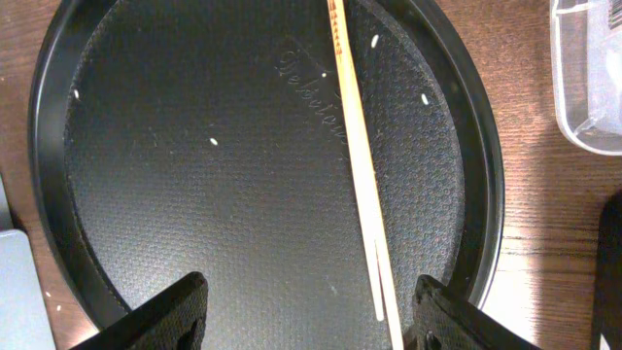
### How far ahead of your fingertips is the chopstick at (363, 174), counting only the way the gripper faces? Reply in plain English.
Ignoring sideways offset, the chopstick at (363, 174) is ahead of the fingertips along the tool axis by 10.5 cm.

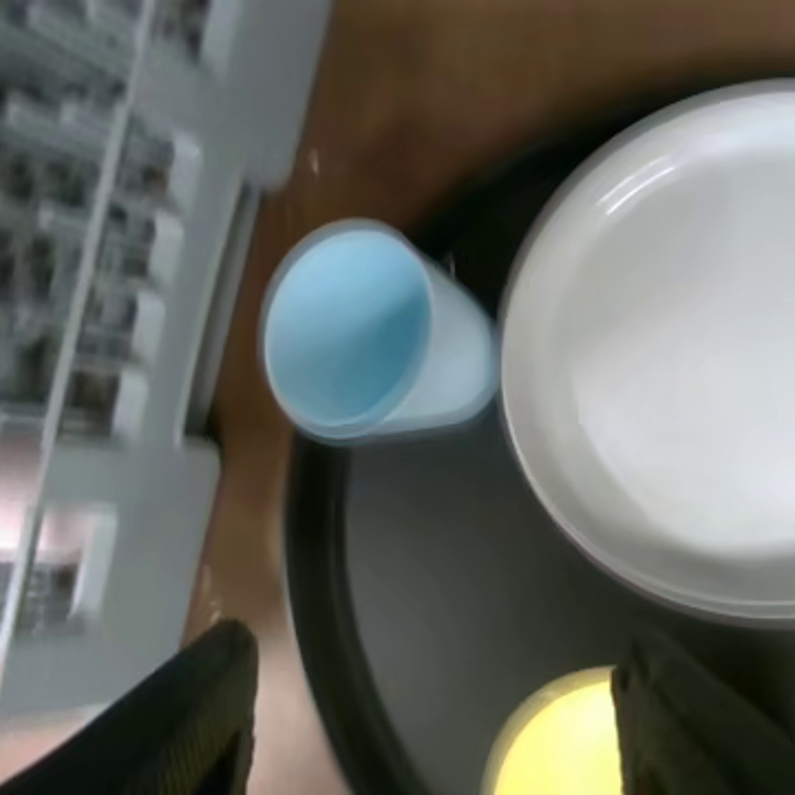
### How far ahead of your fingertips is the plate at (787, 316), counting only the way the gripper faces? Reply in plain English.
Ignoring sideways offset, the plate is ahead of the fingertips along the tool axis by 18.4 cm.

